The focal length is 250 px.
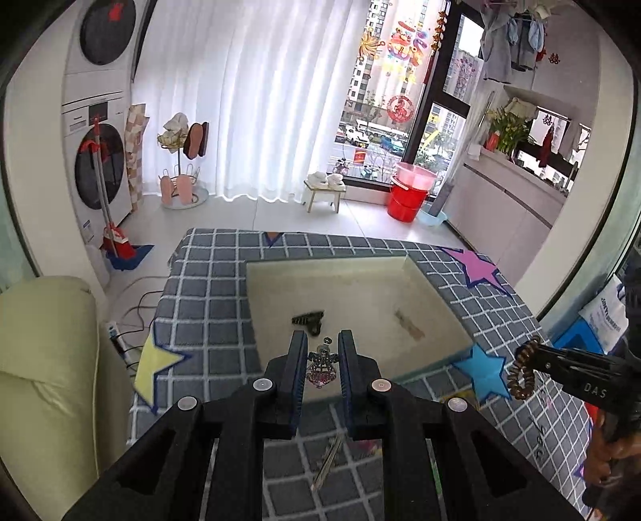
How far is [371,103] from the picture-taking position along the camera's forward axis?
63.00 inches

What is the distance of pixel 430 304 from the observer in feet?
1.278

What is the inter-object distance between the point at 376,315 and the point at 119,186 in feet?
5.539

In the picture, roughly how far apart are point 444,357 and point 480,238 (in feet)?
6.164

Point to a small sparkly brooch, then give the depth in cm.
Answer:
(321,367), 12.1 cm

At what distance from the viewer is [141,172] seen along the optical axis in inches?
52.75

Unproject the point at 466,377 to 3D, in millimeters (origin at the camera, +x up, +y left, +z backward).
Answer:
(-148, -205, -288)

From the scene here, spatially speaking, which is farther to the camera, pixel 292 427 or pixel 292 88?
pixel 292 88

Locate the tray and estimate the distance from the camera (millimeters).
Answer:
[374,300], 372 millimeters

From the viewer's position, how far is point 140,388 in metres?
0.193

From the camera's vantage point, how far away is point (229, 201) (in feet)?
5.608

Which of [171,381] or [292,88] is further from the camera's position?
[292,88]

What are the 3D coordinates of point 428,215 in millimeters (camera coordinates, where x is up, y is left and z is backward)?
(519, -942, -2025)

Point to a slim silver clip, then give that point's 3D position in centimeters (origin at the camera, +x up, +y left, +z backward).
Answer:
[329, 461], at (-18.0, -0.6, -18.8)

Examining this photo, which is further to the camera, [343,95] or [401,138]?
[401,138]

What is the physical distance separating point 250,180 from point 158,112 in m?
0.949

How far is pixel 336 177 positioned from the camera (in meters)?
1.689

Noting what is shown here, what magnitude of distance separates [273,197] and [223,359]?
1.767 m

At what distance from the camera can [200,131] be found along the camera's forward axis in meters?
1.242

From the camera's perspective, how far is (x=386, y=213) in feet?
6.788
